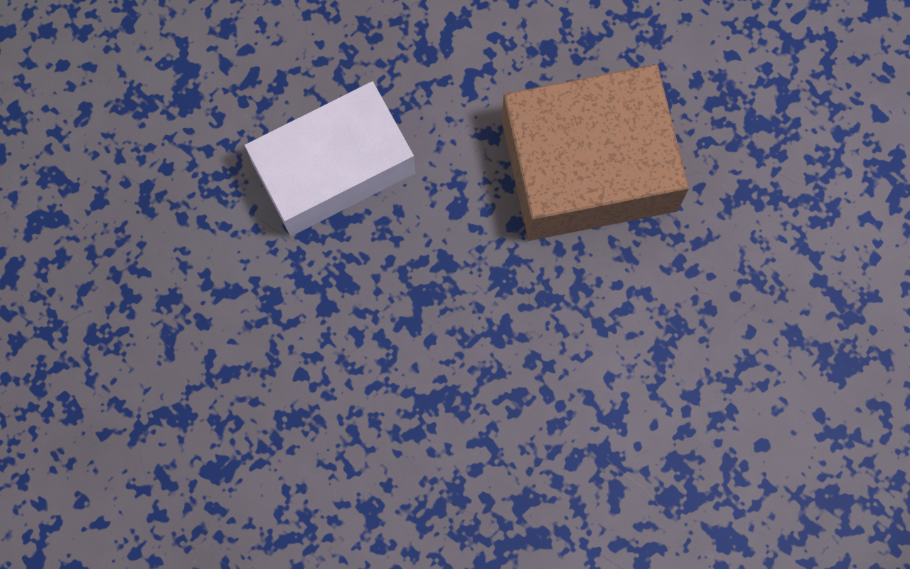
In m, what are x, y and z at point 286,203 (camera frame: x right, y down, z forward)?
(-0.070, -0.034, 0.643)

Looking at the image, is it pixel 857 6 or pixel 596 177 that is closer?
pixel 596 177

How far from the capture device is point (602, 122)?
64.0 cm

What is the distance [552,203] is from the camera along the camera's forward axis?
0.632 metres

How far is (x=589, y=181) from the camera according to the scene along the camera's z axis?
634 millimetres

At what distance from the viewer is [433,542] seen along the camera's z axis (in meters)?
0.634

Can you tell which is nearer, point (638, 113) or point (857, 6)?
point (638, 113)

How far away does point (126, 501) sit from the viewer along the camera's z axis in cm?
63.9

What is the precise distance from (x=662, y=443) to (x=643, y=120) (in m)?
0.134

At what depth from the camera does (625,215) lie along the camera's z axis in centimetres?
65.4

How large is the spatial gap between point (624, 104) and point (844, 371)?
14.6 centimetres

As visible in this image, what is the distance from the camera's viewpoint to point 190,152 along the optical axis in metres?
0.674

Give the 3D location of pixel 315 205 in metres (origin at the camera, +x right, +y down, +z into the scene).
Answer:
(-0.058, -0.033, 0.643)

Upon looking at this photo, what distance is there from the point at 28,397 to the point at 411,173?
0.615 feet

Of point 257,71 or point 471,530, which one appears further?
point 257,71

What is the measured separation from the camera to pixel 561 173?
2.082ft

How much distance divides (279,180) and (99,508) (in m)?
0.155
